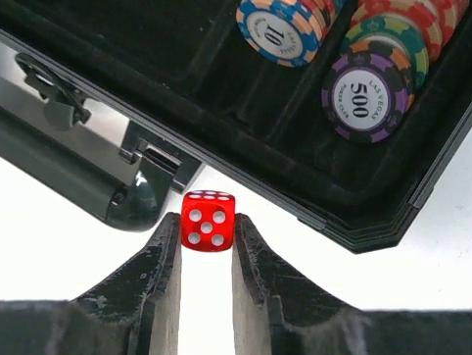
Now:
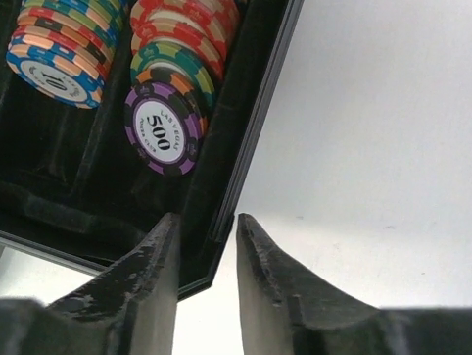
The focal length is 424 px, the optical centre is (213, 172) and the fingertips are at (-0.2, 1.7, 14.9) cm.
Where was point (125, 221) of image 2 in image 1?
[318, 172]
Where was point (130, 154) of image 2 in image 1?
[319, 116]
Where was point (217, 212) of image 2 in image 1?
[418, 180]
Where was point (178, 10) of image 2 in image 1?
out of view
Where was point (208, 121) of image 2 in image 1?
[415, 98]
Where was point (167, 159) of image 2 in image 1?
[360, 126]
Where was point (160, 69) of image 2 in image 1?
[380, 42]
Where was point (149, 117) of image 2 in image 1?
[354, 84]
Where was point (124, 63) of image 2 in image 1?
[342, 31]
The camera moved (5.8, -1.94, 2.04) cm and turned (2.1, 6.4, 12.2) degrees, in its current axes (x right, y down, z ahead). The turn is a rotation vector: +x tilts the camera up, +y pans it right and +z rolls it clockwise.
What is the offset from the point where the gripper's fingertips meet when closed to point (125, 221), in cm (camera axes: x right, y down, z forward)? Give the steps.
Match in image 1: (318, 172)
Lens distortion: small
Corrected for the turn = (318, 172) rotated by (-2.1, -6.4, -12.2) degrees = (269, 171)
Disparity in x = 269 - 125 = 144 px
Pixels from centre = 269 - 213 = 56 px
Depth = (focal length * move right - pixels from centre * move ahead) / disparity = (424 * 5.8 - 56 * 2.04) / 144 = (2459.2 - 114.24) / 144 = 2344.96 / 144 = 16.3 cm
Right of the camera = (x - centre x) * depth / focal length = (125 - 213) * 16.3 / 424 = -3.4 cm
Down from the camera = (y - centre y) * depth / focal length = (221 - 172) * 16.3 / 424 = 1.9 cm
Offset = (right, down, depth) - fingertips = (-3.4, 1.9, 16.3) - (-0.2, 1.7, 14.9) = (-3.2, 0.2, 1.4) cm
Would closing now pinch that exact spot? maybe
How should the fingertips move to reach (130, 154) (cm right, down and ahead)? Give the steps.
Match in image 1: (319, 116)
Lens distortion: small
Corrected for the turn = (319, 116) rotated by (-2.1, -6.4, -12.2) degrees = (258, 117)
Disparity in x = 258 - 130 = 128 px
Pixels from centre = 258 - 213 = 45 px
Depth = (focal length * move right - pixels from centre * move ahead) / disparity = (424 * 5.8 - 45 * 2.04) / 128 = (2459.2 - 91.8) / 128 = 2367.4 / 128 = 18.5 cm
Right of the camera = (x - centre x) * depth / focal length = (130 - 213) * 18.5 / 424 = -3.6 cm
Down from the camera = (y - centre y) * depth / focal length = (154 - 172) * 18.5 / 424 = -0.8 cm
Offset = (right, down, depth) - fingertips = (-3.6, -0.8, 18.5) - (-0.2, 1.7, 14.9) = (-3.4, -2.5, 3.6) cm
Would closing now pinch that exact spot? no
